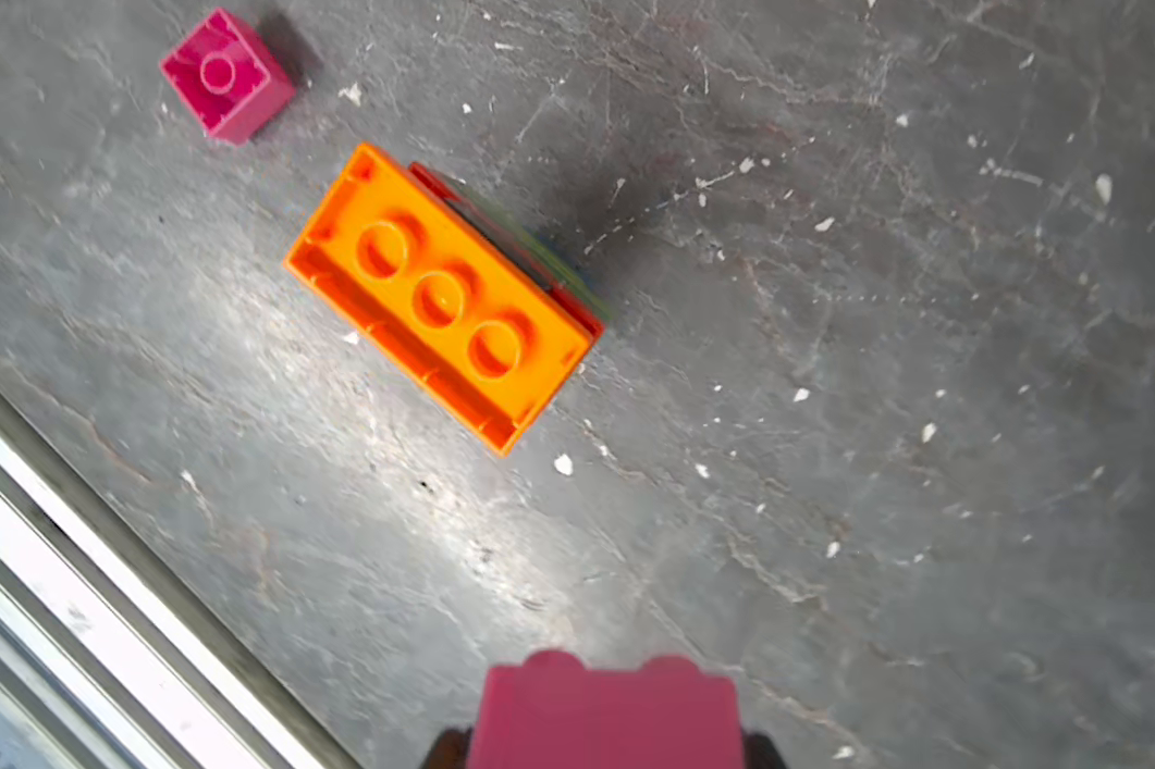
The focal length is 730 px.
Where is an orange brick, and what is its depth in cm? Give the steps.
Pixel: (431, 294)
Edge pixels: (321, 203), (554, 395)
Apparent size = √((554 - 321)² + (395 - 203)²) = 302 px
Physical size ≈ 6.5 cm
Distance = focal length × physical size / apparent size = 730 × 6.5 / 302 = 15.7 cm
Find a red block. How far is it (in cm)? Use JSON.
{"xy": [221, 66], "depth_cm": 26.9}
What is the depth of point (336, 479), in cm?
30.0
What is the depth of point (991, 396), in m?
0.280
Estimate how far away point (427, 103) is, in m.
0.283
